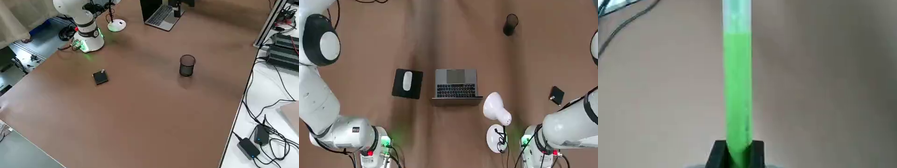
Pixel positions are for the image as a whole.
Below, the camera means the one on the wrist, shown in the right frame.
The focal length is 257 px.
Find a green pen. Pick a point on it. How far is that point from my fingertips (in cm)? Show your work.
Where the fingertips would meet: pixel (740, 154), depth ≈ 15.6 cm
Green pen: pixel (737, 68), depth ≈ 13.3 cm
Forward = object depth - fingertip depth = 13.3 - 15.6 = -2.3 cm
Right of the fingertips ≈ 0.0 cm
Down from the fingertips ≈ -5.2 cm
Distance = sqrt(forward^2 + right^2 + down^2) = sqrt((-2.3)^2 + 0.0^2 + (-5.2)^2) = 5.7 cm
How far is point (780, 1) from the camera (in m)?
0.474
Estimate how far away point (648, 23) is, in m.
0.482
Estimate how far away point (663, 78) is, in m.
0.471
